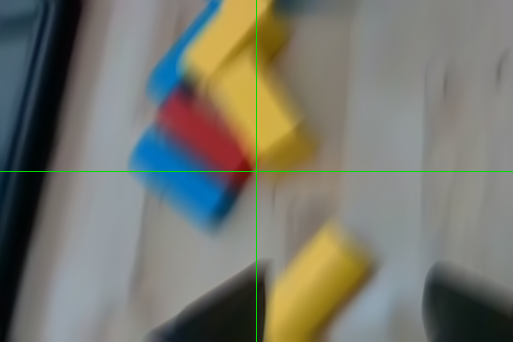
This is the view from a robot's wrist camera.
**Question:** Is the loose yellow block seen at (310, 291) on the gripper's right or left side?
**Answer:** left

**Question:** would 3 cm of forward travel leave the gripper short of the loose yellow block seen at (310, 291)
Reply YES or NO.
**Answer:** YES

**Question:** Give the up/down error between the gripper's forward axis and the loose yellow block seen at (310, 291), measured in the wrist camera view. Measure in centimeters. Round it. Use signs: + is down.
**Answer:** +4

